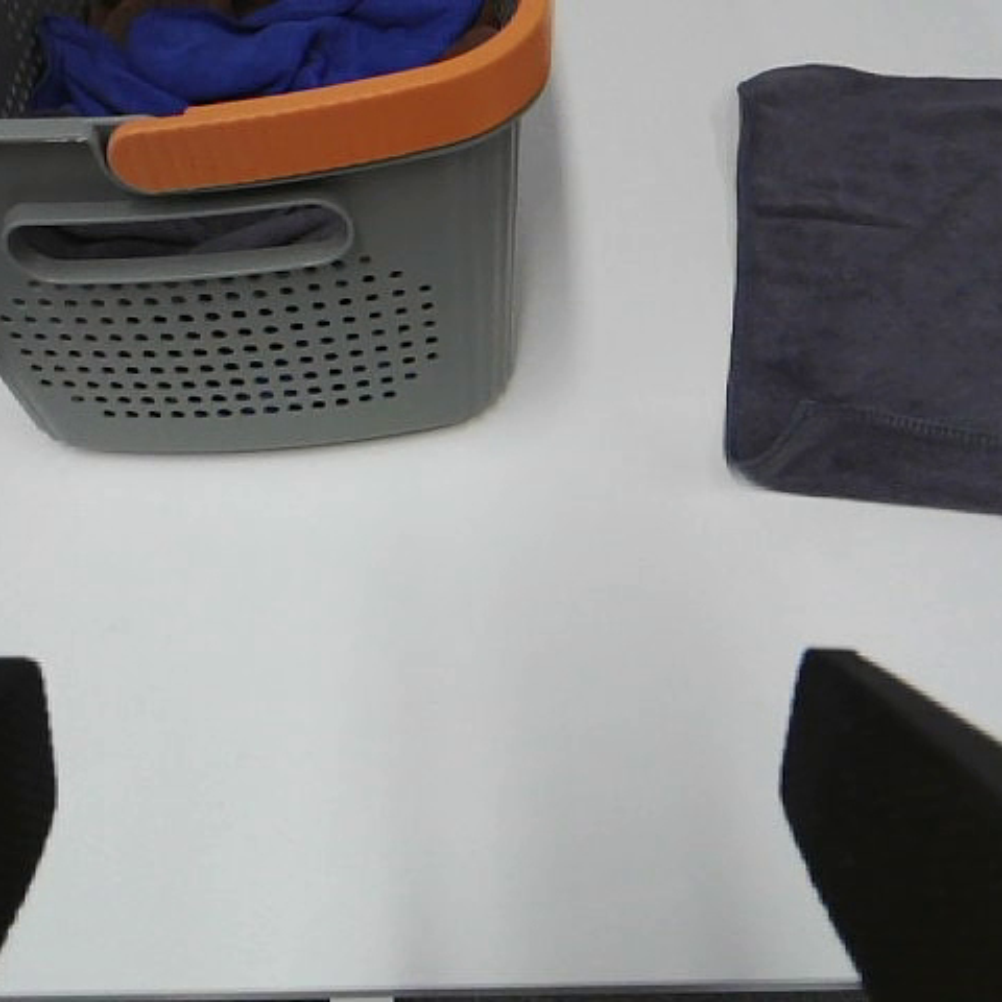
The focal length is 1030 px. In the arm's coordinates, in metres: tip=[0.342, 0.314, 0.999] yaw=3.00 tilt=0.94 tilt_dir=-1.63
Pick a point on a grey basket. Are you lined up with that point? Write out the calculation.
Grey basket: pixel (372, 328)
Where the gripper would land if lowered straight down: (487, 985)
Error right in the picture ≈ -0.035 m
Error up in the picture ≈ 0.221 m
Picture right, in the arm's axes = (cos(yaw), sin(yaw)) = (cos(3.00), sin(3.00)) = (-0.990, 0.141)
Picture up, in the arm's axes = (-sin(yaw), cos(yaw)) = (-0.141, -0.990)
Move = error right × picture right + error up × picture up = -0.035 × (-0.990, 0.141) + 0.221 × (-0.141, -0.990) = (0.003, -0.224) m
Goal = tip + move = (0.342, 0.314) + (0.003, -0.224) = (0.345, 0.090) m
Length of the move = √(0.003² + (-0.224)²) = 0.224 m
Lined up (within 0.02 m)? 0.224 ≥ 0.02, so no
